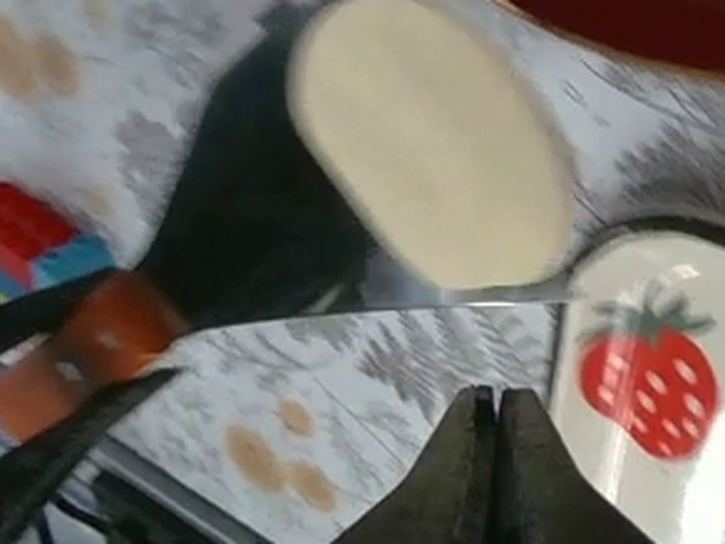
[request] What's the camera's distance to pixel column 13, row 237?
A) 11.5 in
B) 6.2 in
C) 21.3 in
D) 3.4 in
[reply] C
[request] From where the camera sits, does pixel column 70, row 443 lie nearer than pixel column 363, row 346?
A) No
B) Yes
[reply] B
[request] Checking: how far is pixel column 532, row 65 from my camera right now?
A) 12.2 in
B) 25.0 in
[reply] A
